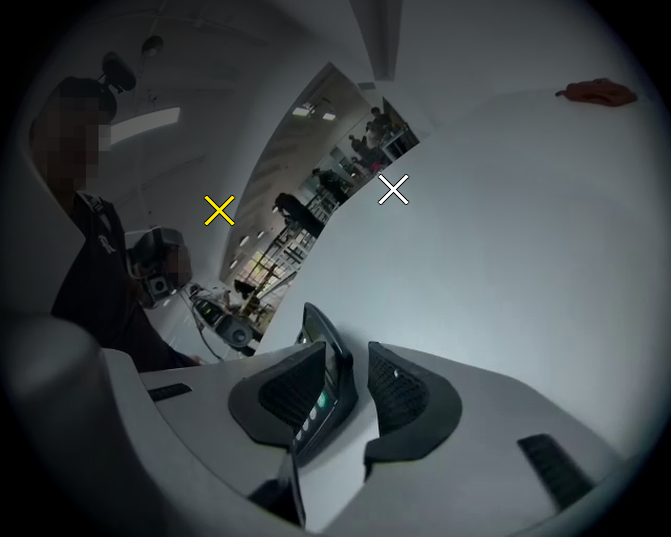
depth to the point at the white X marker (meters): 0.44
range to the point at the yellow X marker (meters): 3.12
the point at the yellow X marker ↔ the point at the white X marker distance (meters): 4.14
